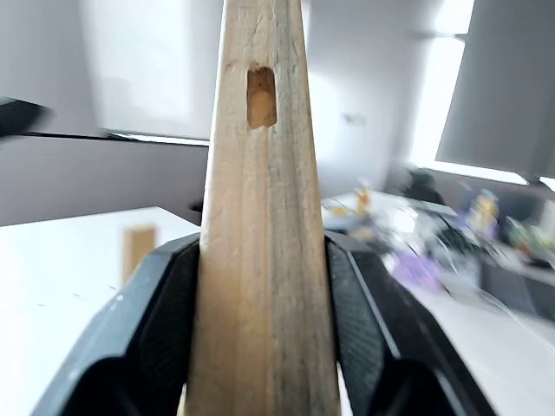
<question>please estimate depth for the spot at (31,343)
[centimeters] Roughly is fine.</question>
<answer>38 centimeters</answer>
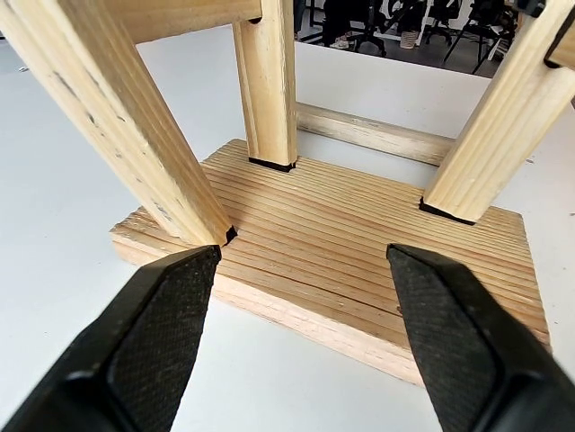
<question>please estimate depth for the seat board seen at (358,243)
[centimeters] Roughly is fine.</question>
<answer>17 centimeters</answer>
